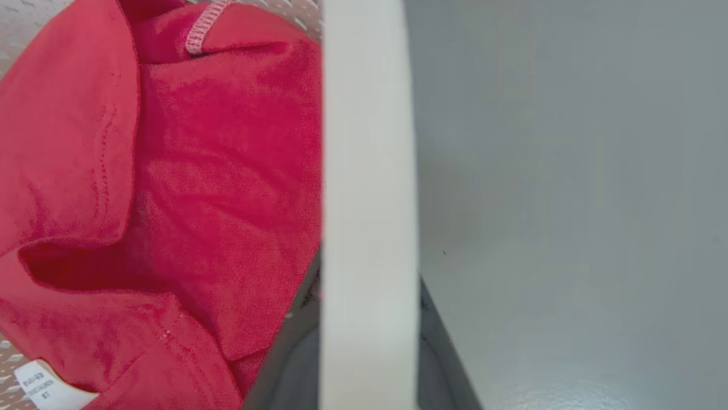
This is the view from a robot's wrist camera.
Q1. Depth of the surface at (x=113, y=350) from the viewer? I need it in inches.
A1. approximately 6.0 inches

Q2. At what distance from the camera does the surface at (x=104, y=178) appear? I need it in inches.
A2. approximately 6.1 inches

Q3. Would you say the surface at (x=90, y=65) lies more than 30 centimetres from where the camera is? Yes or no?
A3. no

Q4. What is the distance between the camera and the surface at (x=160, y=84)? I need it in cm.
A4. approximately 16.2 centimetres

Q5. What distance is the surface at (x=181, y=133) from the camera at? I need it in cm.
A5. approximately 16.3 centimetres

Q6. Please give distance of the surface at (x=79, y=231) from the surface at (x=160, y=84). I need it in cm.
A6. approximately 6.5 centimetres

